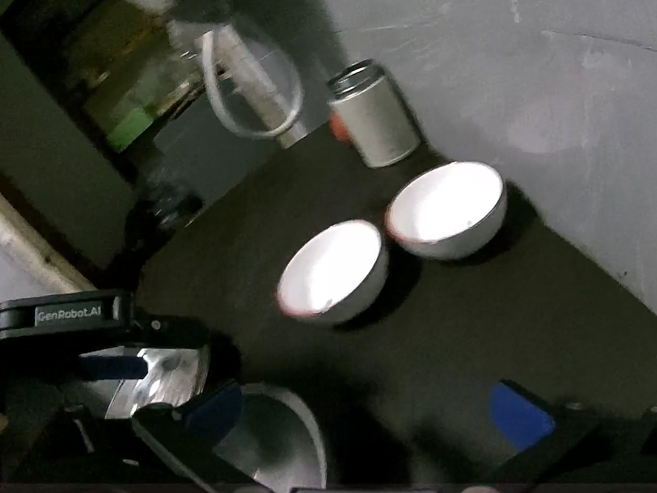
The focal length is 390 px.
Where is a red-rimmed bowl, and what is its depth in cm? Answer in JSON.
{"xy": [336, 275], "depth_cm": 29.5}
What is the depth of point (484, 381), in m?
0.200
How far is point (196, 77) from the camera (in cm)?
165.1
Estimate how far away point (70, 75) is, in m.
1.333
